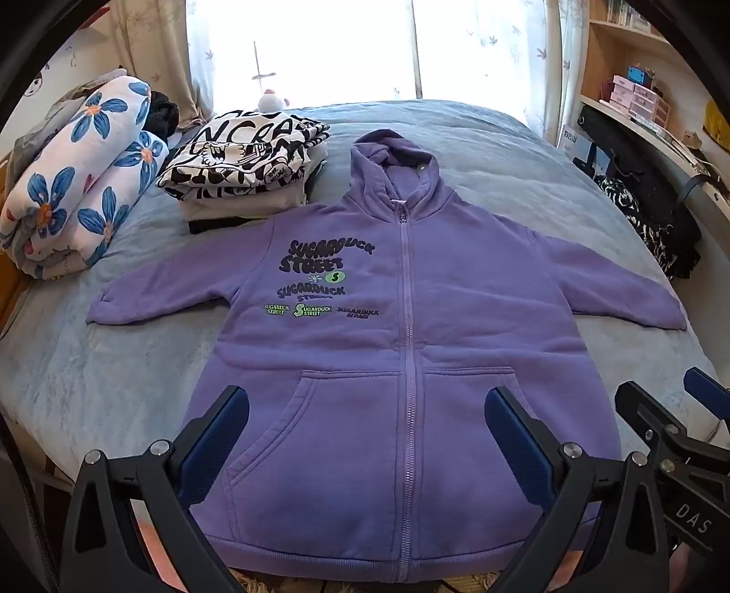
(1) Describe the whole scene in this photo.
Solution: A zip-up garment with printed lettering is spread out flat on a bed, with two dark gripper jaws in the foreground. Folded clothes and rolled floral bedding sit to the left, and shelves holding small items are on the right. Bright light comes through a curtained window at the back.
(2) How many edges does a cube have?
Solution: Twelve
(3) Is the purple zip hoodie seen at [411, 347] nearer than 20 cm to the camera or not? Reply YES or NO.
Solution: NO
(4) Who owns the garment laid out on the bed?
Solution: I can't tell from the photo who owns it.
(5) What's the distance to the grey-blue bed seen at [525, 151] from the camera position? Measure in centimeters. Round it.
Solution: about 67 cm
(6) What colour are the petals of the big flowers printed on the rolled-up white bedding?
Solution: Blue, with some white
